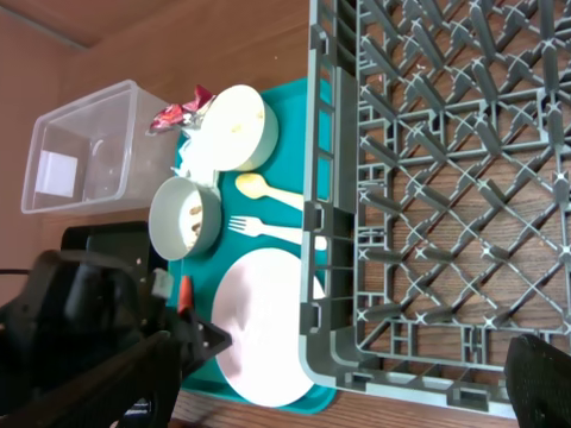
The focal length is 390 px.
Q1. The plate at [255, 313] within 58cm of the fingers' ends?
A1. yes

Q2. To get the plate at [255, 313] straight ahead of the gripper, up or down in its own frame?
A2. down

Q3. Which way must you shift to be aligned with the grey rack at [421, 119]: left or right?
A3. right

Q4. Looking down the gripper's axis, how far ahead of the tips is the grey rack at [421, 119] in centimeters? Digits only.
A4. 35.2

